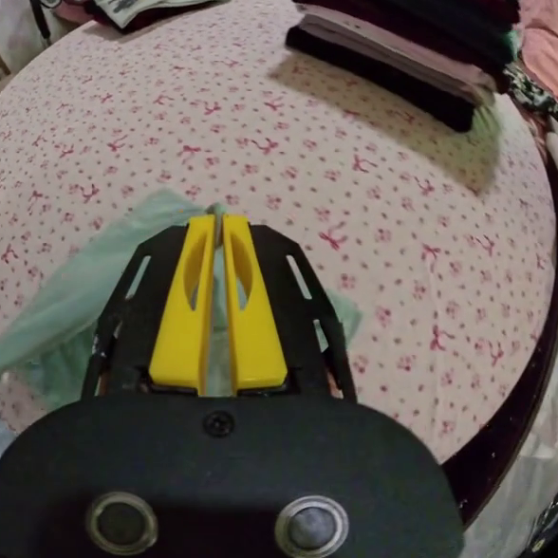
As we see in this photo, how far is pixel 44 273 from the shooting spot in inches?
9.01

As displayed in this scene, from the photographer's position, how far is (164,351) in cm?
6.5

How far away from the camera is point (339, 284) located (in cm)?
26.3

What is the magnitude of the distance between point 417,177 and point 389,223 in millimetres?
87

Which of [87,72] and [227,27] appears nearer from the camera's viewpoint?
[87,72]

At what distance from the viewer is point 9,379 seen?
191mm

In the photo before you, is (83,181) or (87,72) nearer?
(83,181)

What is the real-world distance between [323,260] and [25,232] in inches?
14.62

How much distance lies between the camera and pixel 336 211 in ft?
0.935

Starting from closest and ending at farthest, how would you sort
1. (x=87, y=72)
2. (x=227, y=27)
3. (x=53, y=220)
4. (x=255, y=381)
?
1. (x=255, y=381)
2. (x=53, y=220)
3. (x=87, y=72)
4. (x=227, y=27)

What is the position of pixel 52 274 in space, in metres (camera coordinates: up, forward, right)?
(-0.008, 0.229, -0.250)

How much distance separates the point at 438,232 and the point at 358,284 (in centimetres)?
12.6

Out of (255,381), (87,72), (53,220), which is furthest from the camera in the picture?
(87,72)

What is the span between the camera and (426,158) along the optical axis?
322mm

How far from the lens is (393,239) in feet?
0.925

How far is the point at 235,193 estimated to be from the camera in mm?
279

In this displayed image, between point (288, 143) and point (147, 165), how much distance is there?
0.181 m

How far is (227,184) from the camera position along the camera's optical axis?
11.09 inches

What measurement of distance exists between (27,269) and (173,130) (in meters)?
0.268

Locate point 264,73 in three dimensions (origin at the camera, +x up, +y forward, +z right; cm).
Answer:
(32.6, 34.7, -0.8)

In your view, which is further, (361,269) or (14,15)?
(14,15)

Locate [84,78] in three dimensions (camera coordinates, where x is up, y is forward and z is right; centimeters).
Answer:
(39.0, 32.6, -37.3)

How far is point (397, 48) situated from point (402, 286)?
33.6 centimetres
